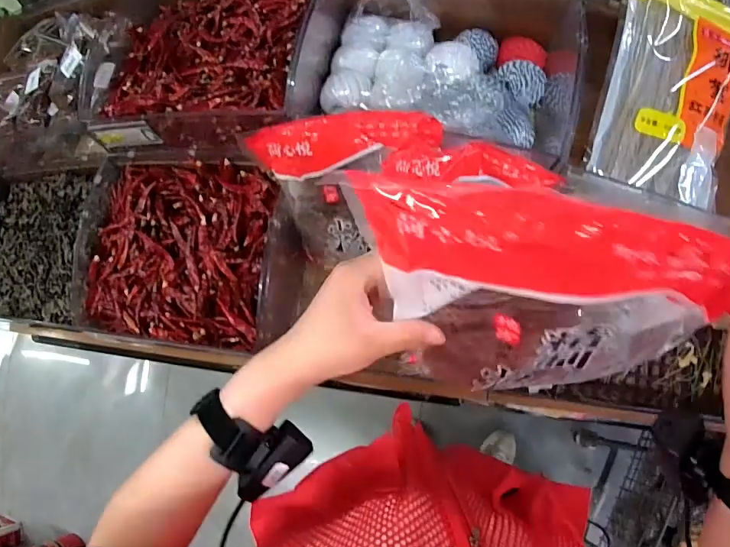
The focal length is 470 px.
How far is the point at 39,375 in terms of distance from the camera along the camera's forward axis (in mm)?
1502

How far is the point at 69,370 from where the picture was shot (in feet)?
4.77

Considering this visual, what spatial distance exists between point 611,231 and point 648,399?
25.18 inches

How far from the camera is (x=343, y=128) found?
0.47 metres

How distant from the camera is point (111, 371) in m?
1.42

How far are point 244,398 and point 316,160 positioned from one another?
0.937ft

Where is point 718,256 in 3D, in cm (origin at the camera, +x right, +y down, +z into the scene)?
(14.1, -1.5, 15.3)

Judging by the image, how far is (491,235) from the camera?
7.70 inches

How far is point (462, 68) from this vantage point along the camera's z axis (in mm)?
547

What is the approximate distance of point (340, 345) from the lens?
0.31 m

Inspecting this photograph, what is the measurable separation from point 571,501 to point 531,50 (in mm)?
585

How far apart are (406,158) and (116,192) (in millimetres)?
458

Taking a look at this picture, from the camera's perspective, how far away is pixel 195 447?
0.960ft

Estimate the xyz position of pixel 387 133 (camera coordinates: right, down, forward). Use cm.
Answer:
(1.9, -14.8, 48.1)

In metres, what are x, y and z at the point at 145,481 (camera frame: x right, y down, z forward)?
(-0.158, 0.132, 0.278)

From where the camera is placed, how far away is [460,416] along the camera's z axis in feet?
4.38
